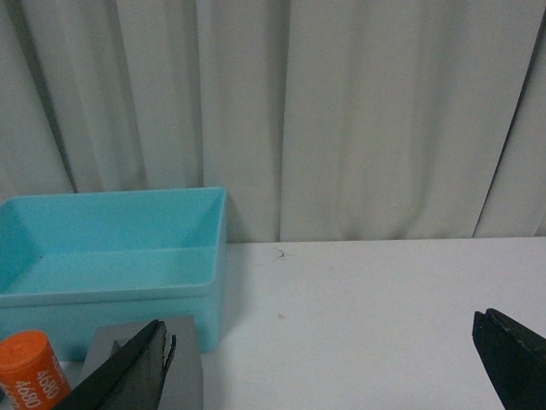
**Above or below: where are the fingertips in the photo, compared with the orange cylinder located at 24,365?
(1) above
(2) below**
1

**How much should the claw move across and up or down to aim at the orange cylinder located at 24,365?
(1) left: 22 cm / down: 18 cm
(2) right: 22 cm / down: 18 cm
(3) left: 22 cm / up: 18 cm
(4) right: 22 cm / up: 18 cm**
1

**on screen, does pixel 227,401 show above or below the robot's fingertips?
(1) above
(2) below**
2

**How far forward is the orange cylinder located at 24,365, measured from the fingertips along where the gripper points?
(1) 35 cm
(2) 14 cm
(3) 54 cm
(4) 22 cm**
2

